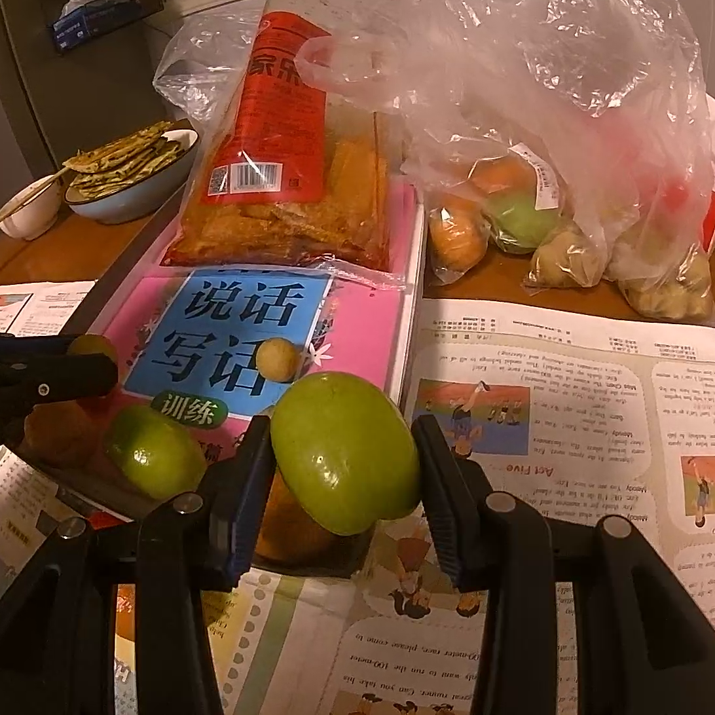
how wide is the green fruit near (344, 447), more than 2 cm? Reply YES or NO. YES.
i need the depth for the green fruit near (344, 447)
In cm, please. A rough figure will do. Roughly 9 cm from the viewpoint.
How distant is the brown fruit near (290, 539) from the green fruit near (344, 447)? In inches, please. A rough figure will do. 2 in or so.
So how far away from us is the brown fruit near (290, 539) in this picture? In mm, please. Somewhere near 125 mm.
